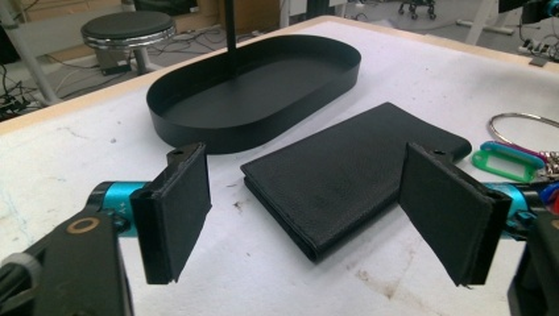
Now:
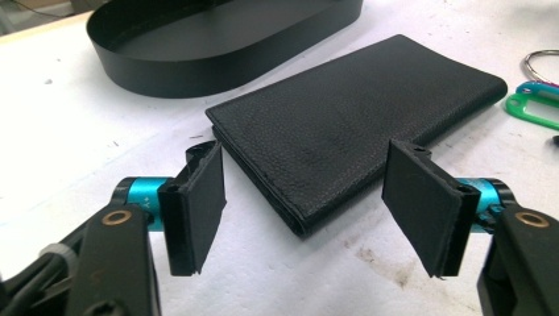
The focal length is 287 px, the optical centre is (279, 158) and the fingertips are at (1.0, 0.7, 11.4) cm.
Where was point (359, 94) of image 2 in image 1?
[355, 152]
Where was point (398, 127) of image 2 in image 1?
[385, 179]
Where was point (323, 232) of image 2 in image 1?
[330, 259]
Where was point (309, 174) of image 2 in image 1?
[319, 215]
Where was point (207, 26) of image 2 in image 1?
[232, 94]
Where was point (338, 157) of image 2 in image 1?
[340, 202]
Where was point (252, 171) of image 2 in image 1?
[277, 213]
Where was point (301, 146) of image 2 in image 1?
[312, 194]
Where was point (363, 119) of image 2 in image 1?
[358, 173]
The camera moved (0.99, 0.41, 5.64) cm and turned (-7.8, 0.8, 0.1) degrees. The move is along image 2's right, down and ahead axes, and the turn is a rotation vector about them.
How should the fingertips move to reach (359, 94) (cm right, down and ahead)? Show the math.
In image 1: (355, 152)
Lens distortion: small
Corrected for the turn = (355, 152) rotated by (7.8, -0.8, -0.1) degrees = (352, 113)
Parallax in y = 113 - 94 = 19 px
Pixels from centre = 113 - 158 = -45 px
Depth = (focal length * move down - pixels from centre * move ahead) / parallax = (287 * 0.41 - (-45) * 5.64) / 19 = (117.67 - (-253.8)) / 19 = 371.47 / 19 = 19.6 cm
Right of the camera = (x - centre x) * depth / focal length = (359 - 279) * 19.6 / 287 = 5.5 cm
Down from the camera = (y - centre y) * depth / focal length = (94 - 158) * 19.6 / 287 = -4.4 cm
From the fingertips = (right, down, depth) - fingertips = (5.5, -4.4, 19.6) - (1.0, 0.7, 11.4) = (4.5, -5.1, 8.2) cm
If I closed now, would that point be between the fingertips? no
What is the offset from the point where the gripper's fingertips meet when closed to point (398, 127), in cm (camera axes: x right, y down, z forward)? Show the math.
In image 1: (385, 179)
Lens distortion: small
Corrected for the turn = (385, 179) rotated by (7.8, -0.8, -0.1) degrees = (380, 140)
Parallax in x = 380 - 398 = -18 px
Pixels from centre = 380 - 279 = 101 px
Depth = (focal length * move right - pixels from centre * move ahead) / parallax = (287 * 0.99 - 101 * 5.64) / (-18) = (284.13 - 569.64) / (-18) = -285.51 / (-18) = 15.9 cm
Right of the camera = (x - centre x) * depth / focal length = (398 - 279) * 15.9 / 287 = 6.6 cm
Down from the camera = (y - centre y) * depth / focal length = (127 - 158) * 15.9 / 287 = -1.7 cm
From the fingertips = (right, down, depth) - fingertips = (6.6, -1.7, 15.9) - (1.0, 0.7, 11.4) = (5.6, -2.4, 4.5) cm
If I closed now, would that point be between the fingertips? no
